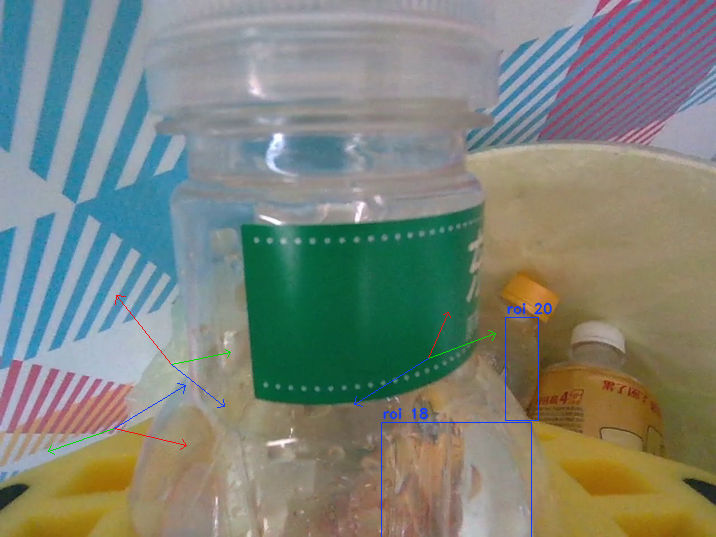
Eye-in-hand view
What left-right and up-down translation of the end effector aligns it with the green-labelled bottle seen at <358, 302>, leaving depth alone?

Right: 0.0 centimeters, up: 3.8 centimeters

